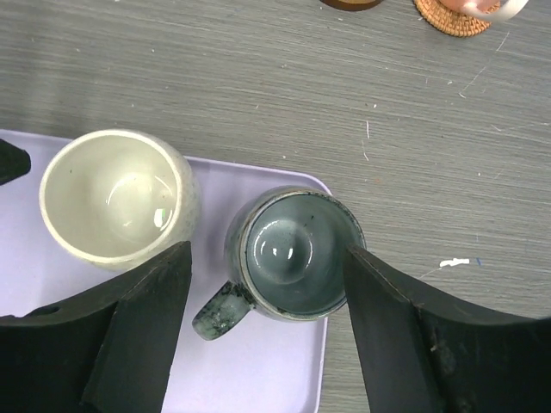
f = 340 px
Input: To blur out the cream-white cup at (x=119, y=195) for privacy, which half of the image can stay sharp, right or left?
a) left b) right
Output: b
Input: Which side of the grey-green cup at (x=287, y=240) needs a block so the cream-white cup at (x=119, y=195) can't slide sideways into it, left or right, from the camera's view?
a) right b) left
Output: b
